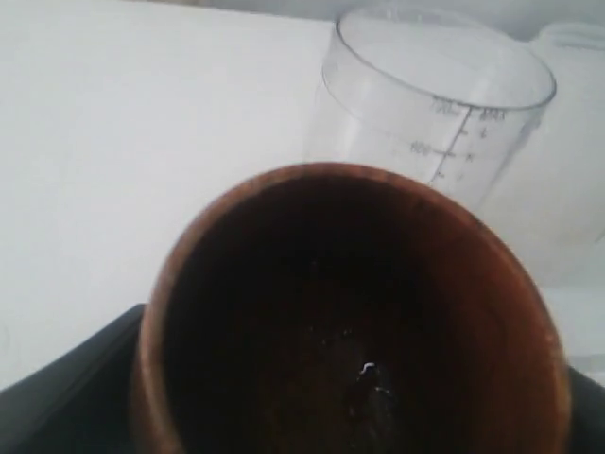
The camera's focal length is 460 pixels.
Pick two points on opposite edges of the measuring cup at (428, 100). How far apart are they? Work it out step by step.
Actual size ≈ 7.8 cm
Opposite edges: (322, 69), (530, 131)
Apparent size = sqrt((530 - 322)^2 + (131 - 69)^2) = 217 px
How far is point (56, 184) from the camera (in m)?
0.289
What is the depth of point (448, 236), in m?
0.095
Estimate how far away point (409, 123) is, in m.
0.153
